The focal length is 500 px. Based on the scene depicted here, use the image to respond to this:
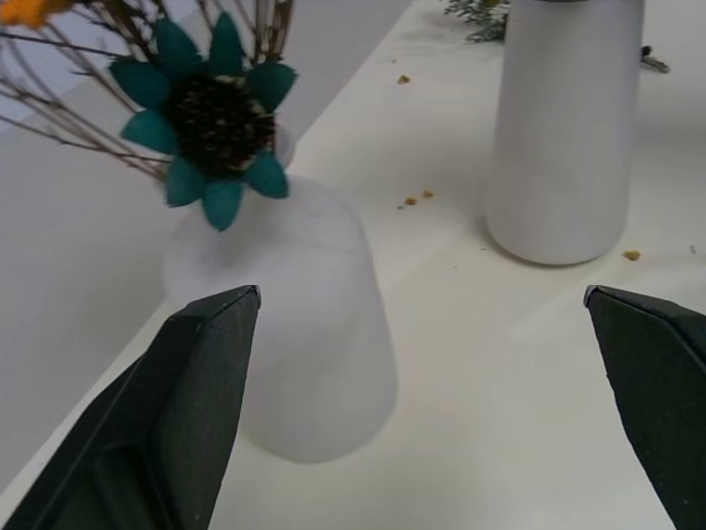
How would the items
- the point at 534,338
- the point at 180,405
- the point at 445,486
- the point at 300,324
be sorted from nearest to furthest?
the point at 180,405 < the point at 300,324 < the point at 445,486 < the point at 534,338

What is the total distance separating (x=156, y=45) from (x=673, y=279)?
0.266 m

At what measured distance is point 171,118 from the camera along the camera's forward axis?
12.7 cm

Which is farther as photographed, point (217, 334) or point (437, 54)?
point (437, 54)

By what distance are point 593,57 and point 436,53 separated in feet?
1.160

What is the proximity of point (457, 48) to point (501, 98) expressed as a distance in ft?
1.072

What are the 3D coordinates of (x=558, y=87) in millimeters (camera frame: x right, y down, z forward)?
(92, -80, 218)

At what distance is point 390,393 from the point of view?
0.230m

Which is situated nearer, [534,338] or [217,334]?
[217,334]

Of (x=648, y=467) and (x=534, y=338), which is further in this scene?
(x=534, y=338)

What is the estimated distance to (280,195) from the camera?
138 millimetres

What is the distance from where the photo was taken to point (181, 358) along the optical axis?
7.0cm

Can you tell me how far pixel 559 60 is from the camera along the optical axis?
8.32 inches

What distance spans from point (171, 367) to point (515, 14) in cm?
21.8

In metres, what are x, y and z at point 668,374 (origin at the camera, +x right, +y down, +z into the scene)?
(0.048, 0.017, 0.073)

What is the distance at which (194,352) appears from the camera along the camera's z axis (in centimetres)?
7.1

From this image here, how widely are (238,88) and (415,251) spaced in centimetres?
20.3

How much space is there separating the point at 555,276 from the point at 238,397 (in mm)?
231

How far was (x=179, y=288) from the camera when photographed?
0.169 m

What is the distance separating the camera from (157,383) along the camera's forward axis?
66mm

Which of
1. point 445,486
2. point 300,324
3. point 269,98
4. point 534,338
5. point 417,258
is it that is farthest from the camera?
point 417,258

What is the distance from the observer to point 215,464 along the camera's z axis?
0.076m

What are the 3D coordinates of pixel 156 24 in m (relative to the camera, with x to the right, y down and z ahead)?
(-0.048, -0.059, 0.122)
